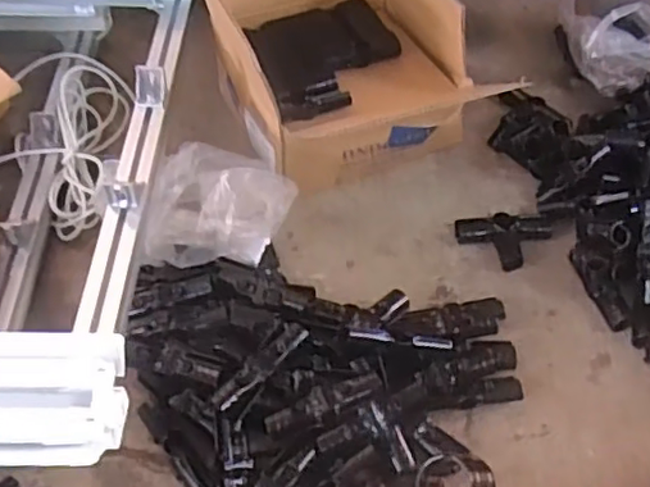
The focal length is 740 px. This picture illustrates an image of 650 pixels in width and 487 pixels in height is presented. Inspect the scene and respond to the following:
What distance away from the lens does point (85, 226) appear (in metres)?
1.043

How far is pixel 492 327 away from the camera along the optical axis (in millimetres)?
907

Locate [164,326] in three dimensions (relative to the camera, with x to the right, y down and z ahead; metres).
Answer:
(-0.196, 0.101, 0.935)

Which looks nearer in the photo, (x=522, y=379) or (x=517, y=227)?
(x=522, y=379)

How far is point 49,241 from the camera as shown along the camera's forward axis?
1.038 m

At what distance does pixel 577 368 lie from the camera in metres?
0.917

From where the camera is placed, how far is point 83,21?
1316 millimetres

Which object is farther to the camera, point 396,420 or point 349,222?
point 349,222

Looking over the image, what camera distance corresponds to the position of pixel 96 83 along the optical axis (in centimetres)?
126.9

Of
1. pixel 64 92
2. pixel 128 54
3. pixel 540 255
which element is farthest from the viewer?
pixel 128 54

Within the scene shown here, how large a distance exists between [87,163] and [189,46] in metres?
0.270

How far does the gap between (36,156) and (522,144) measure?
2.388 ft

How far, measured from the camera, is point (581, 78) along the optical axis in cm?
131.8

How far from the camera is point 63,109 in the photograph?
1136 millimetres

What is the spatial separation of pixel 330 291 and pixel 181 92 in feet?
1.480

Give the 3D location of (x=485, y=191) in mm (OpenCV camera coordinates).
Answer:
(248, -80, 1133)

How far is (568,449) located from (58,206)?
744 millimetres

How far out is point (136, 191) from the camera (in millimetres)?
893

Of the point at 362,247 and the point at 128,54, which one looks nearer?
the point at 362,247

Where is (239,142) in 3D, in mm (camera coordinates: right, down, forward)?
(-142, -167, 1237)

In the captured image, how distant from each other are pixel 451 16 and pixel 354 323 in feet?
1.508

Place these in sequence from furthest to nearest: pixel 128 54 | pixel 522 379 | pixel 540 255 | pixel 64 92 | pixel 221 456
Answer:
pixel 128 54 > pixel 64 92 > pixel 540 255 > pixel 522 379 > pixel 221 456

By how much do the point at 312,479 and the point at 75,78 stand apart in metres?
0.780
